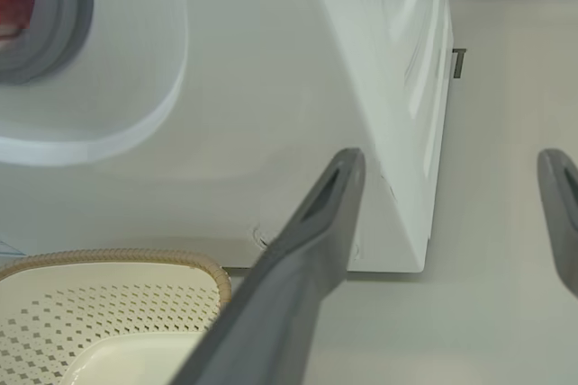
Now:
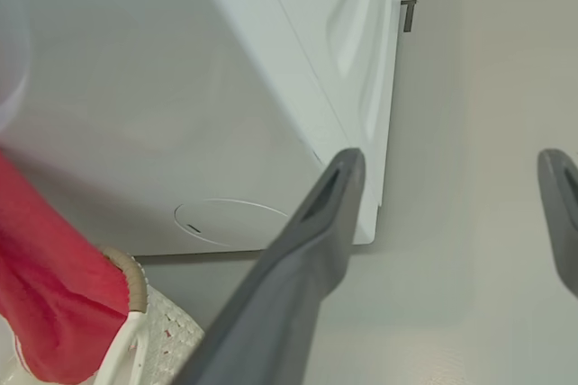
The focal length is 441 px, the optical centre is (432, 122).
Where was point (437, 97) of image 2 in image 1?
[483, 140]
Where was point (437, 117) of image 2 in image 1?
[482, 158]
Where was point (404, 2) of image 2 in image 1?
[455, 50]
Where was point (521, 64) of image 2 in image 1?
[563, 115]
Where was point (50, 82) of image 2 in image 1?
[192, 107]
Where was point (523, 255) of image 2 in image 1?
[559, 292]
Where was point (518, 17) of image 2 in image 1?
[561, 71]
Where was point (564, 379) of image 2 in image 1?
out of view
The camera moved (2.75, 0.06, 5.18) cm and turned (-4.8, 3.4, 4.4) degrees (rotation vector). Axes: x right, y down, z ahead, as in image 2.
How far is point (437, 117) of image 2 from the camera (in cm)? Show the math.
Same point in image 1: (482, 158)
Lens distortion: small
With the camera's turn undone = (482, 158) rotated by (4.8, -3.4, -4.4) degrees = (457, 118)
Parallax in x = 457 - 437 = 20 px
Pixels from centre = 457 - 432 = 25 px
Depth = (focal length * move right - pixels from centre * move ahead) / parallax = (441 * 2.75 - 25 * 5.18) / 20 = (1212.75 - 129.5) / 20 = 1083.25 / 20 = 54.2 cm
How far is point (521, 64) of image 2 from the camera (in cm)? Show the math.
Same point in image 1: (563, 115)
Lens distortion: small
With the camera's turn undone = (563, 115) rotated by (4.8, -3.4, -4.4) degrees = (533, 69)
Parallax in x = 533 - 521 = 12 px
Pixels from centre = 533 - 432 = 101 px
Depth = (focal length * move right - pixels from centre * move ahead) / parallax = (441 * 2.75 - 101 * 5.18) / 12 = (1212.75 - 523.18) / 12 = 689.57 / 12 = 57.5 cm
